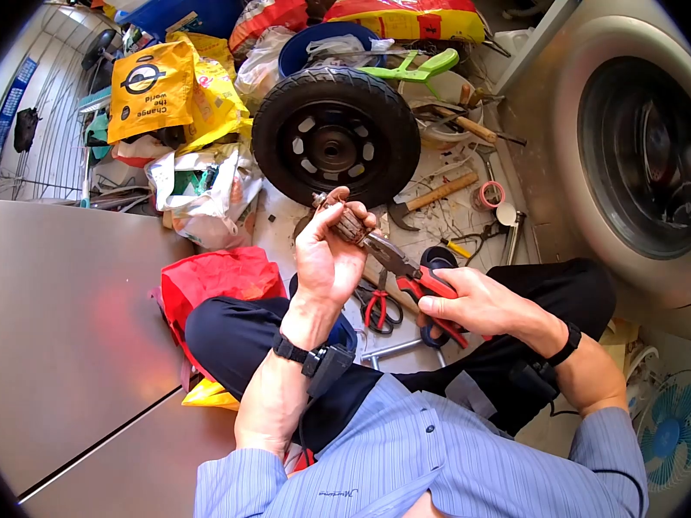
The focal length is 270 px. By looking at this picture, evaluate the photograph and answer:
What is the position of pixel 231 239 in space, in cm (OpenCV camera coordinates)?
(-32.4, -5.6, 70.3)

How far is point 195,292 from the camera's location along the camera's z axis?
0.46 meters

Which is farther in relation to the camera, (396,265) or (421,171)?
(421,171)

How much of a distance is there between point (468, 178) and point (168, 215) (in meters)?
0.88

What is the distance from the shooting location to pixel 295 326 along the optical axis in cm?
31.2

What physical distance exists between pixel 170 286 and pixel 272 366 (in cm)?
31.2

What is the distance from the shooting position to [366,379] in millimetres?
443

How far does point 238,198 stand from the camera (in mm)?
643

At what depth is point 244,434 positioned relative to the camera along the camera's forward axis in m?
0.28

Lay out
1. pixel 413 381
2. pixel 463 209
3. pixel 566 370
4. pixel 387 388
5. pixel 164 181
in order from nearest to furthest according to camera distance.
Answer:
pixel 566 370
pixel 387 388
pixel 413 381
pixel 164 181
pixel 463 209

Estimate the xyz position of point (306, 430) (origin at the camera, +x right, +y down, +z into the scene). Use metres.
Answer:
(-0.063, 0.270, 0.355)

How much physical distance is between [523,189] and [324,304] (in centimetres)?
64.1

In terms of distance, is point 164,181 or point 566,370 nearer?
point 566,370

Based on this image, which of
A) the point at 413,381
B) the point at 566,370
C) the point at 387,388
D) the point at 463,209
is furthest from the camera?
the point at 463,209

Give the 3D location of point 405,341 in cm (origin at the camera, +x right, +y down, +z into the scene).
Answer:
(17.7, 24.4, 75.1)

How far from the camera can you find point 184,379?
1.769 ft

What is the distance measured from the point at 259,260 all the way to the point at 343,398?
463mm

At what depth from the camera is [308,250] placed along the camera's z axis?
290 millimetres

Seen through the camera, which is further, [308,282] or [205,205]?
[205,205]

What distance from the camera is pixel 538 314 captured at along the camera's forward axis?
235 millimetres

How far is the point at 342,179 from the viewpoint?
684mm

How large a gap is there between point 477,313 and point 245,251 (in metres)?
0.62

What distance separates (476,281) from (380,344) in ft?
1.82
